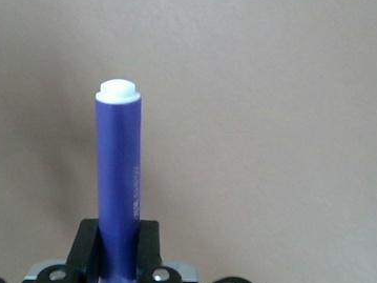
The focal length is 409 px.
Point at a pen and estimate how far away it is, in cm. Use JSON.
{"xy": [118, 171], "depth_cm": 13.9}
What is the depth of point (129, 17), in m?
0.30
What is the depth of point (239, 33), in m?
0.30
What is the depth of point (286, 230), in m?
0.34
